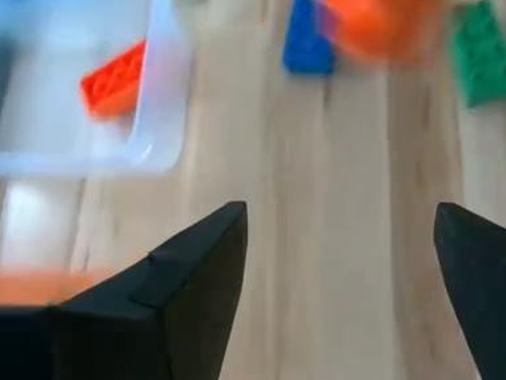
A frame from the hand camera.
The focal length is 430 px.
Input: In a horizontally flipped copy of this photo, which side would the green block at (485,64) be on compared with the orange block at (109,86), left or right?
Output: left
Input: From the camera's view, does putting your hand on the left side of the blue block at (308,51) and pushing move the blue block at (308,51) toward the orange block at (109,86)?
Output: no
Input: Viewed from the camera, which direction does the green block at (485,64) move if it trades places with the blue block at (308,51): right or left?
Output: left
